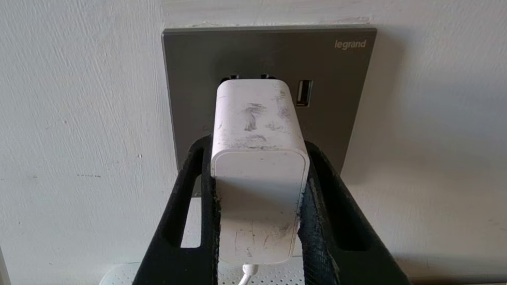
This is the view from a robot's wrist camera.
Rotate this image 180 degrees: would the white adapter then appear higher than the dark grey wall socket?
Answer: yes
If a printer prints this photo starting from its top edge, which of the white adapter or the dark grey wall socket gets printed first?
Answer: the dark grey wall socket
